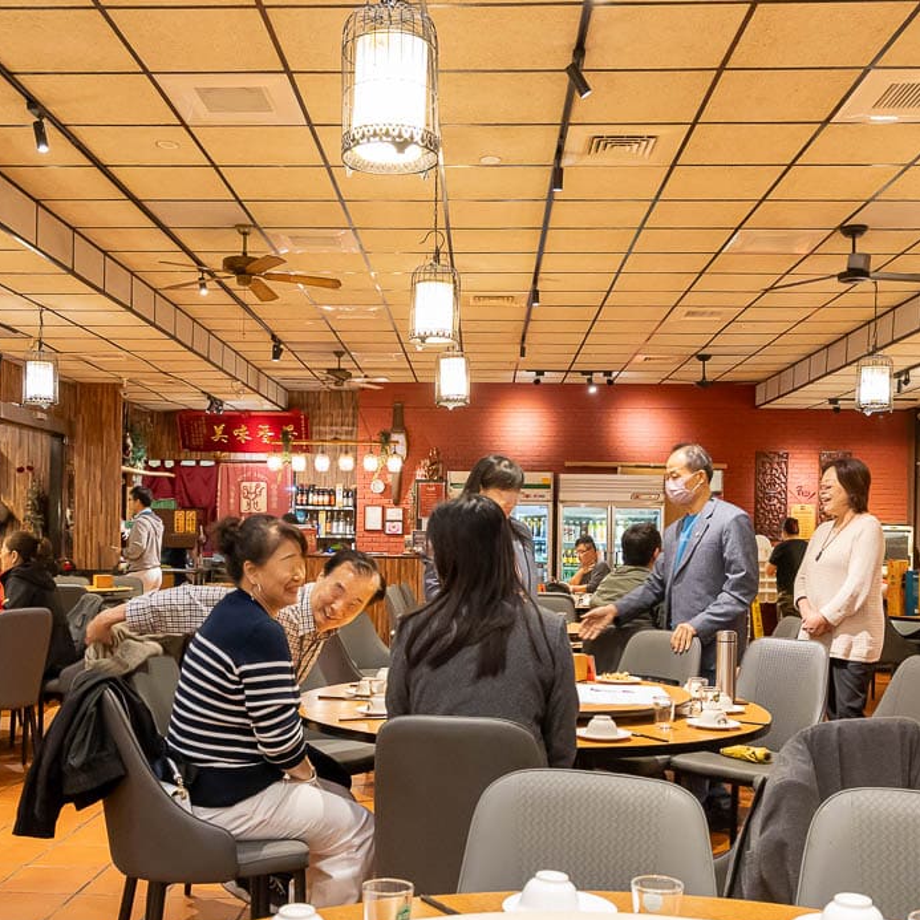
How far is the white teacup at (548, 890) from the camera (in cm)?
168.9
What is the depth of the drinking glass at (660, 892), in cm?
163.5
